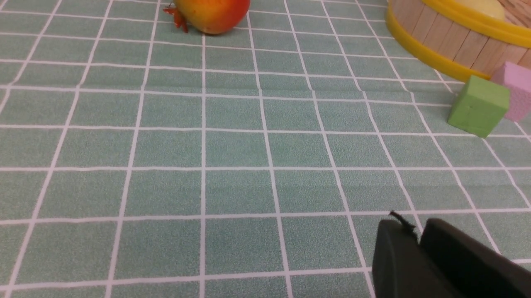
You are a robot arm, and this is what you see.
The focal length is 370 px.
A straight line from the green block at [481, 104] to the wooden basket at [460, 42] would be 0.086 m long.
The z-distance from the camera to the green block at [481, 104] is 0.304 m.
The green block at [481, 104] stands 0.035 m high.
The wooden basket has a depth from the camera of 0.358 m.
